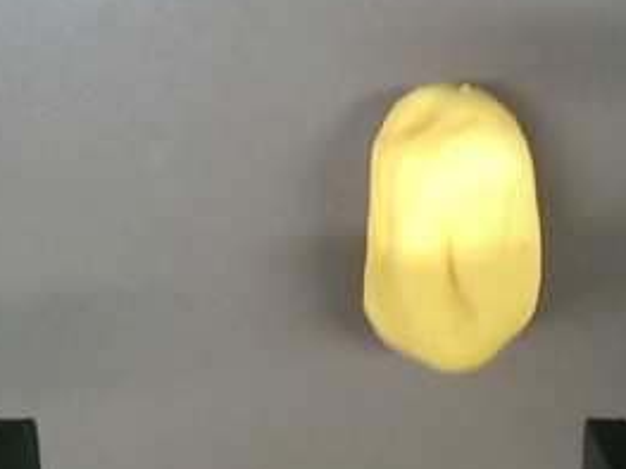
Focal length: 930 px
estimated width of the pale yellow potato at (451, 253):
52mm
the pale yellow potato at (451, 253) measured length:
87mm
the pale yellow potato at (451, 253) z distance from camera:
278mm
